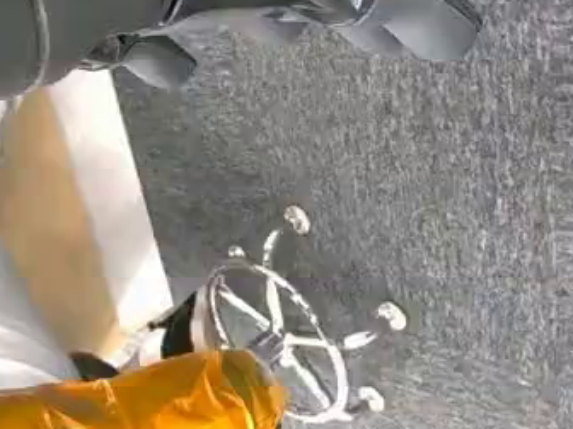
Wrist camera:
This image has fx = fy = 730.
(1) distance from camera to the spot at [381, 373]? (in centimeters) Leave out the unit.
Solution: 132.1
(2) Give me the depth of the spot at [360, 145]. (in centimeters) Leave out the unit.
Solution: 108.5
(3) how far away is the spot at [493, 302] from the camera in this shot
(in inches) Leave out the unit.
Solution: 41.0
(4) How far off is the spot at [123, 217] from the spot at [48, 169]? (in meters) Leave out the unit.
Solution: 0.227
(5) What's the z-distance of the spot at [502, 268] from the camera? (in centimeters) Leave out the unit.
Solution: 100.1
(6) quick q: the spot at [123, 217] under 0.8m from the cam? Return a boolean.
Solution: false
